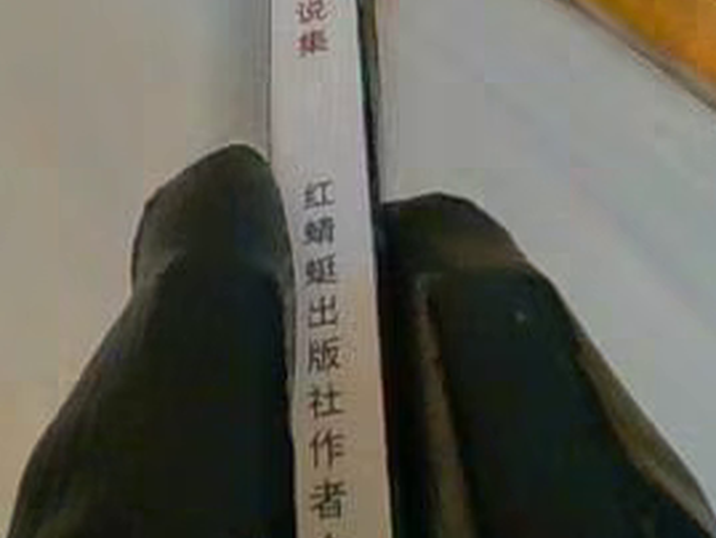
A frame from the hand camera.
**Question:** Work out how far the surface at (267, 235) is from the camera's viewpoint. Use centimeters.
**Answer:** Roughly 8.5 centimeters from the viewpoint.

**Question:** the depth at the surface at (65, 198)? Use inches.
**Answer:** It's 15.8 inches away.

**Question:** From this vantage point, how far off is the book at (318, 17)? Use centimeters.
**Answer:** Depth: 10.3 centimeters.

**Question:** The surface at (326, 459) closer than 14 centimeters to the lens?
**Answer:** yes

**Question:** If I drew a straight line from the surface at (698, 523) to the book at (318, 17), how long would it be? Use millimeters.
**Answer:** About 57 millimeters, straight-line.

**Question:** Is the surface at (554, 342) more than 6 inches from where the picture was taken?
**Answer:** no

